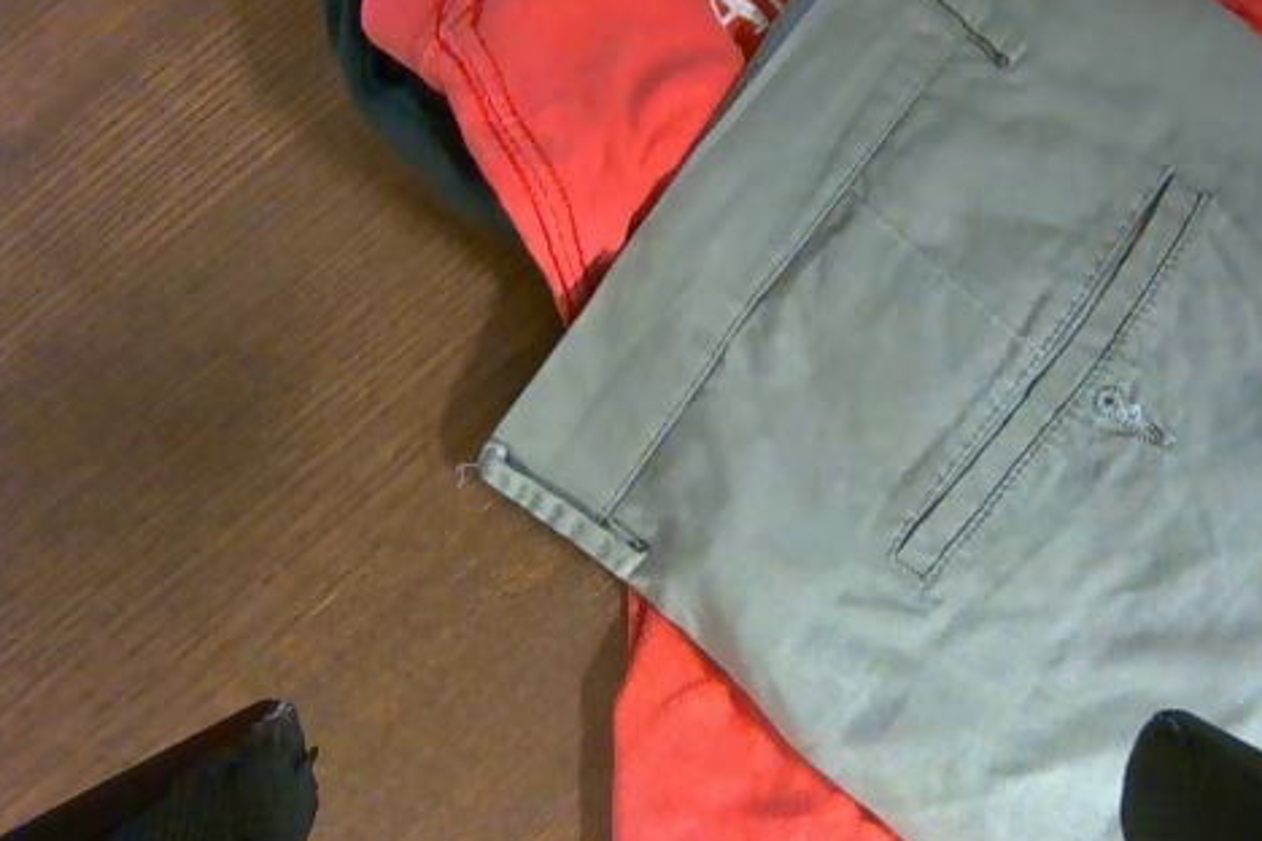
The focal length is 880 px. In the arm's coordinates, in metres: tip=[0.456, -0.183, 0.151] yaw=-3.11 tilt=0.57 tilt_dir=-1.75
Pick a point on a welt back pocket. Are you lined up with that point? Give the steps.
Welt back pocket: at (1047, 378)
Going straight down, the gripper lands at: (649, 623)
Gap right in the picture ~ 0.106 m
Gap up in the picture ~ 0.068 m
Picture right, in the arm's axes = (cos(yaw), sin(yaw)) = (cos(-3.11), sin(-3.11)) = (-1.000, -0.032)
Picture up, in the arm's axes = (-sin(yaw), cos(yaw)) = (0.032, -1.000)
Move = gap right * picture right + gap up * picture up = 0.106 * (-1.000, -0.032) + 0.068 * (0.032, -1.000) = (-0.104, -0.071) m
New position = tip + move = (0.456, -0.183) + (-0.104, -0.071) = (0.352, -0.254) m
Distance to move = sqrt((-0.104)**2 + (-0.071)**2) = 0.126 m
Lined up (within 0.02 m)? 0.126 >= 0.02, so no
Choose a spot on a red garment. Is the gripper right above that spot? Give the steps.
Red garment: at (537, 84)
Going straight down, the gripper lands at: (649, 623)
Gap right in the picture ~ -0.031 m
Gap up in the picture ~ 0.131 m
Picture right, in the arm's axes = (cos(yaw), sin(yaw)) = (cos(-3.11), sin(-3.11)) = (-1.000, -0.032)
Picture up, in the arm's axes = (-sin(yaw), cos(yaw)) = (0.032, -1.000)
Move = gap right * picture right + gap up * picture up = -0.031 * (-1.000, -0.032) + 0.131 * (0.032, -1.000) = (0.035, -0.130) m
New position = tip + move = (0.456, -0.183) + (0.035, -0.130) = (0.491, -0.313) m
Distance to move = sqrt(0.035**2 + (-0.130)**2) = 0.135 m
Lined up (within 0.02 m)? 0.135 >= 0.02, so no
